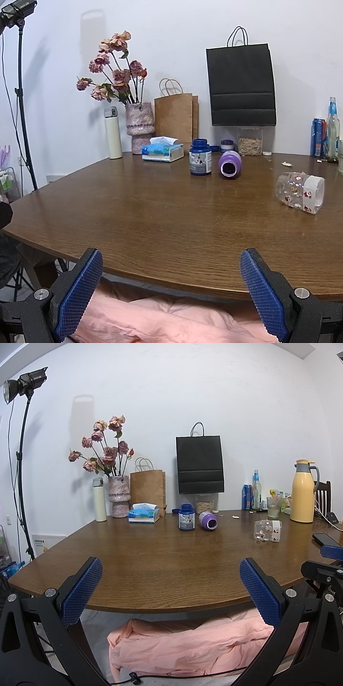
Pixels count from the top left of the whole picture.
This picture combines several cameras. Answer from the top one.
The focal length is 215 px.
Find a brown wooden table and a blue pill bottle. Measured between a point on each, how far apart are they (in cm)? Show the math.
Brown wooden table: at (175, 227), depth: about 34.6 cm
Blue pill bottle: at (200, 158), depth: about 57.3 cm
Gap across the image: about 16.4 cm
Depth gap = 57.3 - 34.6 = 22.7 cm
Straight-line distance = sqrt(gap across the image^2 + depth gap^2) = sqrt(16.4^2 + 22.7^2) = 28.0 cm
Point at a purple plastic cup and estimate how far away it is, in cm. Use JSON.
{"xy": [230, 164], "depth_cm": 53.8}
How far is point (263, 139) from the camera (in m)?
0.849
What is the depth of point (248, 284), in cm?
10.0
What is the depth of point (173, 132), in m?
0.897
